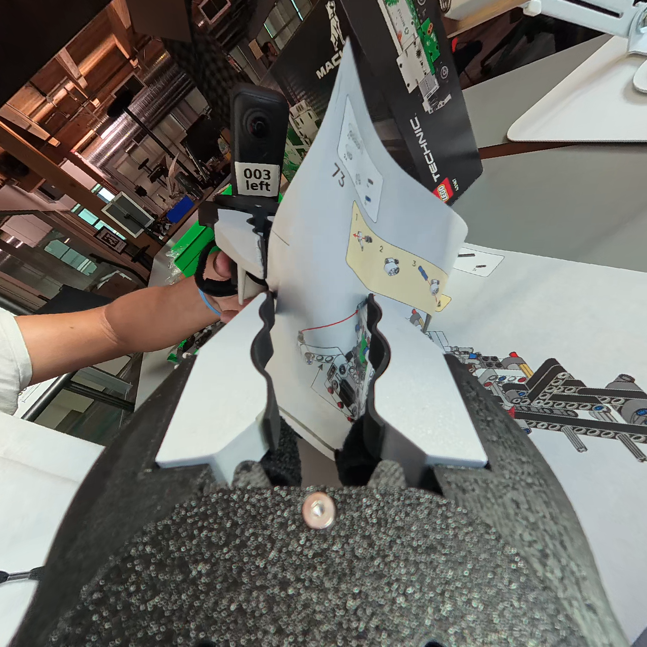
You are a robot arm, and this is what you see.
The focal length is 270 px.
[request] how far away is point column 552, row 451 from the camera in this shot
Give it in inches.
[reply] Close to 5.0 inches.
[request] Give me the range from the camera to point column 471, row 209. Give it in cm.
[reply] Roughly 25.8 centimetres.
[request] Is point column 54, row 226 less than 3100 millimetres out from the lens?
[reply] no
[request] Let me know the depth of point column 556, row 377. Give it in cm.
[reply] Point column 556, row 377 sits about 14.1 centimetres away.
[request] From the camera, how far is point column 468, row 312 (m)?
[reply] Roughly 0.192 metres from the viewpoint.
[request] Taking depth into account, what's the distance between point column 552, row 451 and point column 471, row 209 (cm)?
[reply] ~21.6 centimetres
